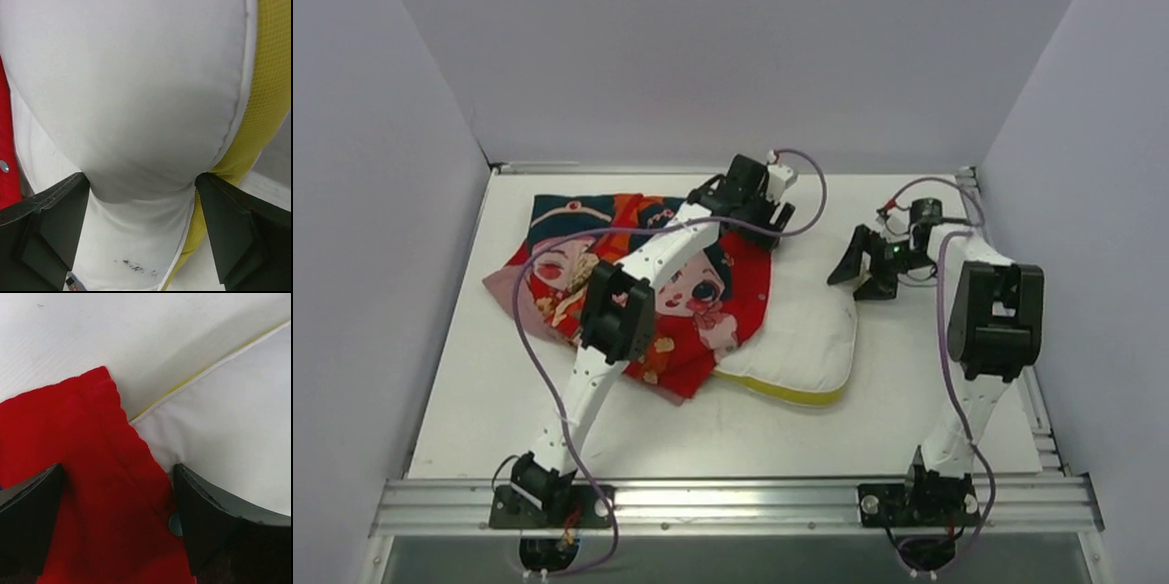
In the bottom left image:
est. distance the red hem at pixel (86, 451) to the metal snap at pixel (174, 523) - 7.3cm
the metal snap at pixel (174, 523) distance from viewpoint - 14.9cm
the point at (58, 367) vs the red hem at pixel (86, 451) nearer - the red hem at pixel (86, 451)
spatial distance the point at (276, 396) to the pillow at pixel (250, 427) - 3.1cm
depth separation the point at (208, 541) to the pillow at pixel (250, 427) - 8.5cm
